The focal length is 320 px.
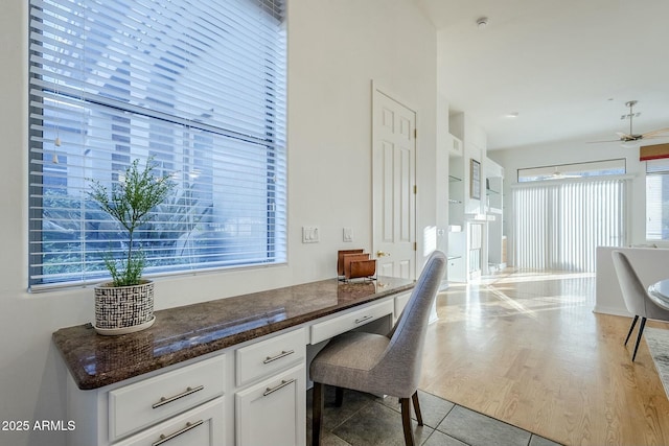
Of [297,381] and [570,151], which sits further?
[570,151]

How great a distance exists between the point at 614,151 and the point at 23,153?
32.5 ft

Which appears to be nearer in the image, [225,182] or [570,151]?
[225,182]

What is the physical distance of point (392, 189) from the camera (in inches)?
115

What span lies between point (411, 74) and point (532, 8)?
144 centimetres

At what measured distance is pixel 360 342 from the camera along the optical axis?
1719mm

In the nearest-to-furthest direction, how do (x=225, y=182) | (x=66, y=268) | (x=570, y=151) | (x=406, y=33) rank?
(x=66, y=268) < (x=225, y=182) < (x=406, y=33) < (x=570, y=151)

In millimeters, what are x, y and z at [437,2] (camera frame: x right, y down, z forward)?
(1056, -2261, 3246)

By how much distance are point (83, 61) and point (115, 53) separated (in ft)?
0.44

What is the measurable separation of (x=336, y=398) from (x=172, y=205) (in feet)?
5.00

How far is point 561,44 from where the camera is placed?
3877 millimetres

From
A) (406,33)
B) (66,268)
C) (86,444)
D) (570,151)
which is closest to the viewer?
(86,444)

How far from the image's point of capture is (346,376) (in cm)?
151

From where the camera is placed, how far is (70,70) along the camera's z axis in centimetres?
123

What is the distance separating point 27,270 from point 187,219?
0.61 meters

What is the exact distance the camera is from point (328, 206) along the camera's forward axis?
2.27 meters

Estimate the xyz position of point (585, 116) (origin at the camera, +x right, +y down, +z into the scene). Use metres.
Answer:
(4.97, -2.11, 6.26)

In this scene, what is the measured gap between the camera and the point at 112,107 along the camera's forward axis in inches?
52.9

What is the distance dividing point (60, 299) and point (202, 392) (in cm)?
66

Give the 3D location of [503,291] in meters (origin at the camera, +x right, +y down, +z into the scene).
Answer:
(2.90, 1.18, 5.43)

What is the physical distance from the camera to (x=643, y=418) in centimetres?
188

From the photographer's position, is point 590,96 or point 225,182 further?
point 590,96

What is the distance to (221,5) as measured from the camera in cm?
172
